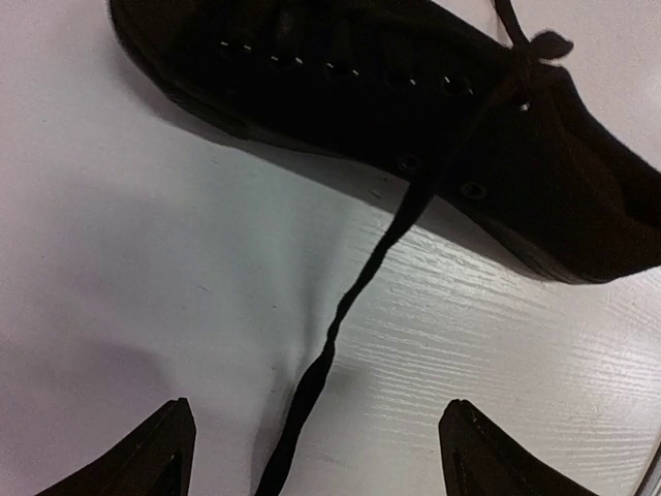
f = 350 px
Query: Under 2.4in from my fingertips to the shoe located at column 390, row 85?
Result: no
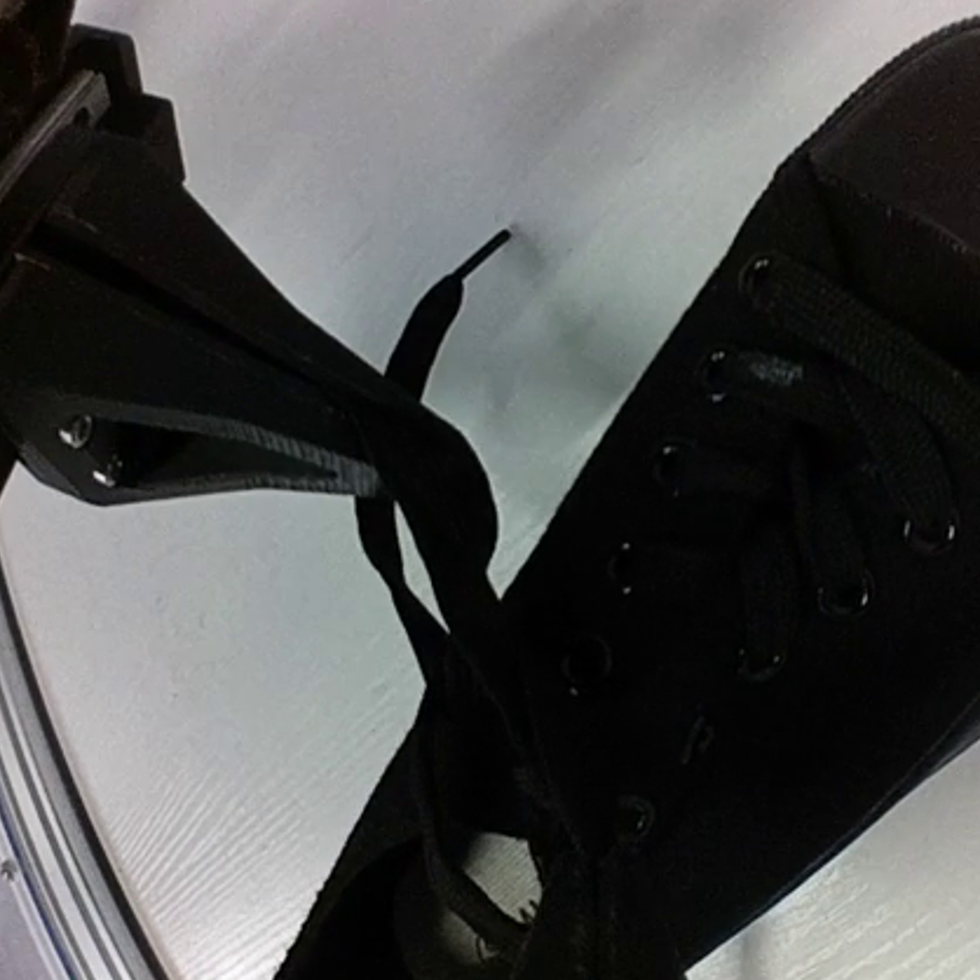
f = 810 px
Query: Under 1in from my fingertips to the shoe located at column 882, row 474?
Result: no
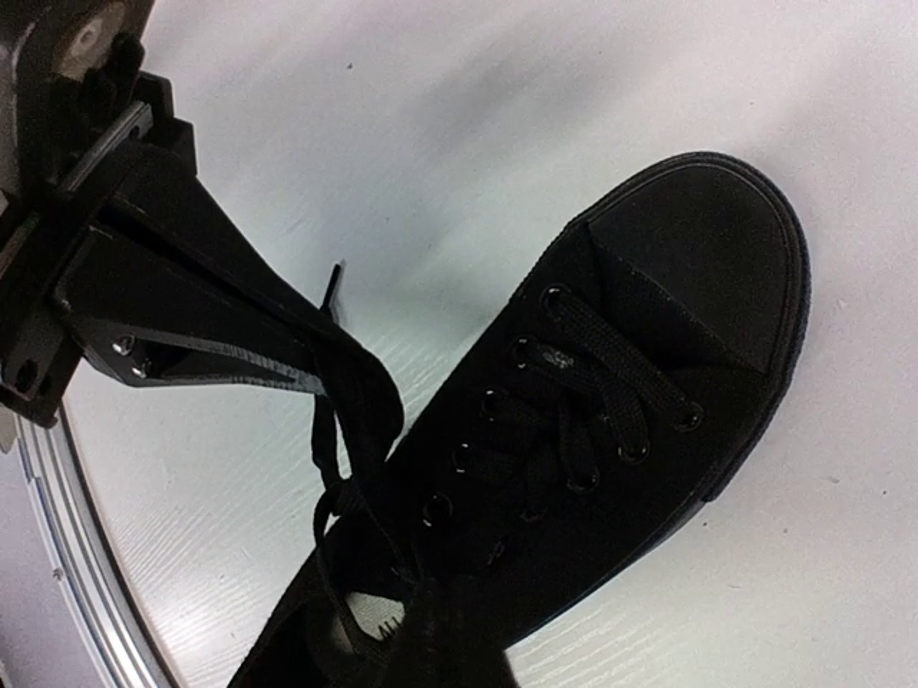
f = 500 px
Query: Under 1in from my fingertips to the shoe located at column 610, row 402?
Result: no
